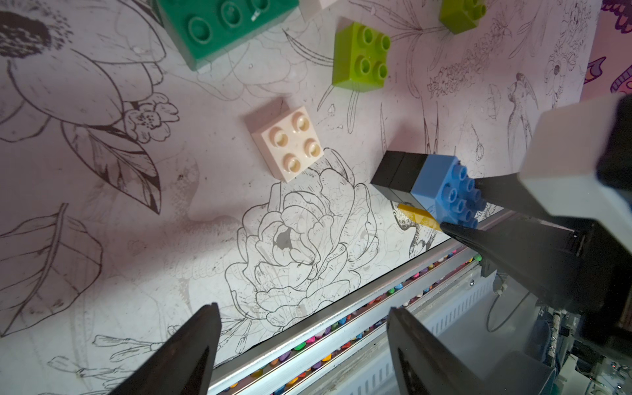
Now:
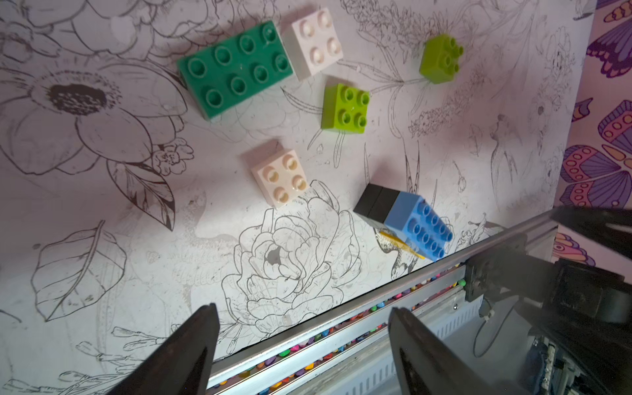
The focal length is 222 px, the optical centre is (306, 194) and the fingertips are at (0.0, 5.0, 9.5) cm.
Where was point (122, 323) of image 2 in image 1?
[105, 330]
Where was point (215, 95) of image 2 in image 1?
[202, 28]
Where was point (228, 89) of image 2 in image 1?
[218, 18]
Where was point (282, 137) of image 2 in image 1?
[288, 94]
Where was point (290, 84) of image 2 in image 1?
[294, 26]
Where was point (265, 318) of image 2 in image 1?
[277, 310]
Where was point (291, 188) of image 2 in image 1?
[302, 155]
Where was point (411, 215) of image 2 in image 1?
[445, 180]
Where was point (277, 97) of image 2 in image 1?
[280, 42]
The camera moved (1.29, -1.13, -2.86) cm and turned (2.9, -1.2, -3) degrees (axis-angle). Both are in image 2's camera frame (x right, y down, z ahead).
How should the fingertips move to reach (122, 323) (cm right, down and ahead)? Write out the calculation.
Same point in image 1: (105, 330)
Lens distortion: small
Without the rotation = (105, 330) rotated by (-2.9, 1.2, 3) degrees = (100, 332)
Disparity in x = 100 - 122 = -22 px
Pixels from centre = 100 - 306 = -206 px
Depth = (focal length * move right - pixels from centre * move ahead) / disparity = (222 * 1.29 - (-206) * (-2.86)) / (-22) = (286.38 - 589.16) / (-22) = -302.78 / (-22) = 13.8 cm
Right of the camera ~ -11.5 cm
Down from the camera ~ 7.5 cm
Offset = (right, down, depth) - fingertips = (-11.5, 7.5, 13.8) - (0.0, 5.0, 9.5) = (-11.5, 2.5, 4.3) cm
Between the fingers? no
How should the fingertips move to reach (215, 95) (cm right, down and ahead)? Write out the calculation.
Same point in image 1: (202, 28)
Lens distortion: small
Without the rotation = (202, 28) rotated by (-2.9, 1.2, 3) degrees = (219, 41)
Disparity in y = 41 - 95 = -54 px
Pixels from centre = 41 - 194 = -153 px
Depth = (focal length * move down - pixels from centre * move ahead) / disparity = (222 * (-1.13) - (-153) * (-2.86)) / (-54) = (-250.86 - 437.58) / (-54) = -688.44 / (-54) = 12.7 cm
Right of the camera ~ -5.2 cm
Down from the camera ~ -5.3 cm
Offset = (right, down, depth) - fingertips = (-5.2, -5.3, 12.7) - (0.0, 5.0, 9.5) = (-5.2, -10.3, 3.2) cm
Between the fingers? no
